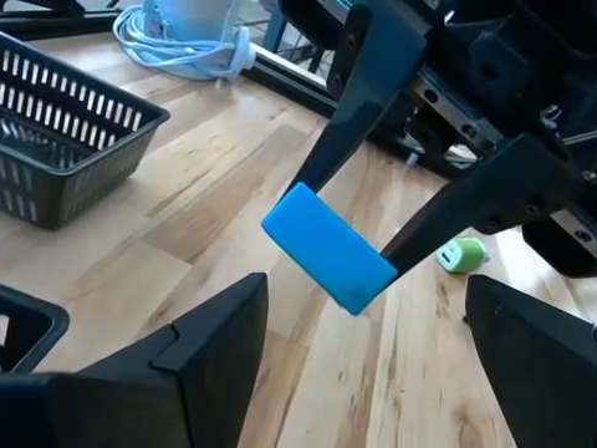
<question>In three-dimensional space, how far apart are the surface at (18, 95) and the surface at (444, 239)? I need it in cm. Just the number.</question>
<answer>31</answer>
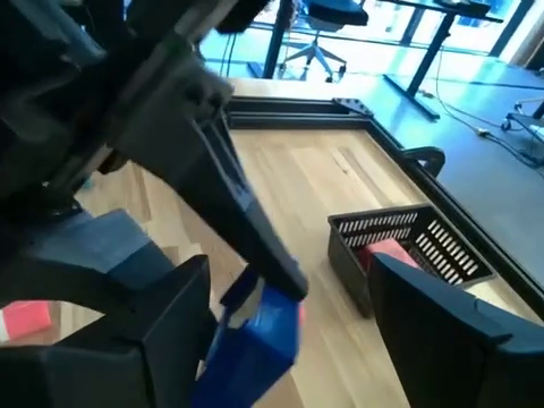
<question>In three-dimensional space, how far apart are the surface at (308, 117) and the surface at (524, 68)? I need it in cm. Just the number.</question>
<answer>504</answer>
